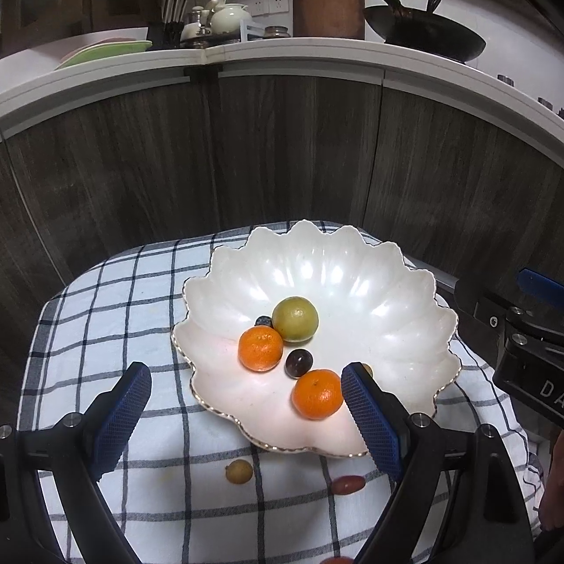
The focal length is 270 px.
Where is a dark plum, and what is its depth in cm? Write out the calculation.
Position in the image: (298, 362)
Edge pixels: (286, 374), (308, 352)
Apparent size = sqrt((308 - 286)^2 + (374 - 352)^2) = 31 px
Actual size ≈ 3.0 cm
Distance = focal length * actual size / apparent size = 270 * 3.0 / 31 = 26.1 cm
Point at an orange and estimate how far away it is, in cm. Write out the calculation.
Position in the image: (262, 349)
Edge pixels: (259, 373), (261, 325)
Apparent size = sqrt((261 - 259)^2 + (373 - 325)^2) = 48 px
Actual size ≈ 4.7 cm
Distance = focal length * actual size / apparent size = 270 * 4.7 / 48 = 26.4 cm
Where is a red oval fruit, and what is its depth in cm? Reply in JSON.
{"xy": [348, 485], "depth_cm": 17.0}
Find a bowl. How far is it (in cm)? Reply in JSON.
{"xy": [402, 273], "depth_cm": 29.0}
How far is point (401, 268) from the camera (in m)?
0.291
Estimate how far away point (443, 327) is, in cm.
22.2
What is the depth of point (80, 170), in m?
0.367
